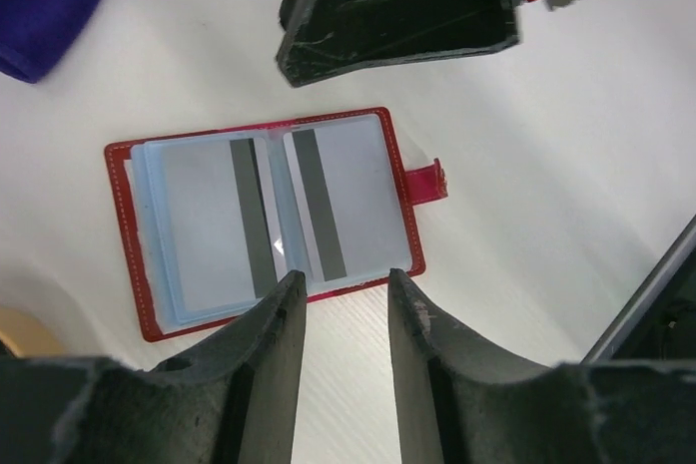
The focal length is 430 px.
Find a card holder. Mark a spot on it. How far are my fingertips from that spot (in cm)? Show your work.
Where the fingertips would meet: at (345, 280), depth ~ 14.9 cm
Card holder: at (252, 202), depth ~ 22.9 cm
Ahead = object depth - fingertip depth = 22.9 - 14.9 = 8.0 cm
Right of the fingertips ~ -5.1 cm
Down from the fingertips ~ -3.1 cm
Straight-line distance = sqrt(ahead**2 + right**2 + down**2) = sqrt(8.0**2 + (-5.1)**2 + (-3.1)**2) = 10.0 cm
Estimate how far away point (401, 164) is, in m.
0.261
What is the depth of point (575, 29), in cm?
30.8
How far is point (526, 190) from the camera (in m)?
0.284
